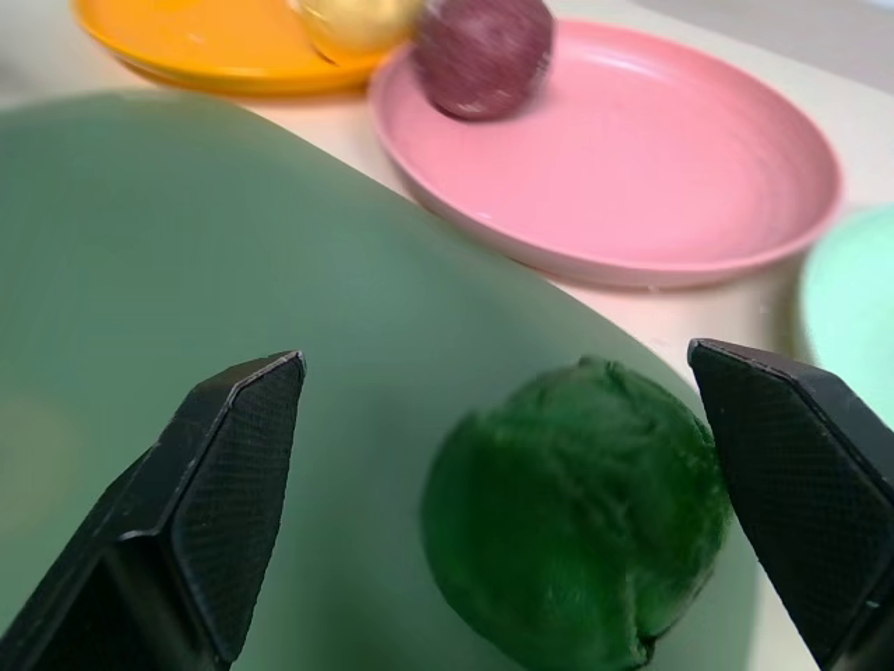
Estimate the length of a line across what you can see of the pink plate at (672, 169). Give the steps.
Physical span ≈ 18.2 cm
Edges: (372, 103), (837, 206)
Apparent span = √((837 - 372)² + (206 - 103)²) = 476 px
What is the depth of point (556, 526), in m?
0.09
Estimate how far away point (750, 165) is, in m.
0.25
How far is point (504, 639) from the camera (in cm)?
9.6
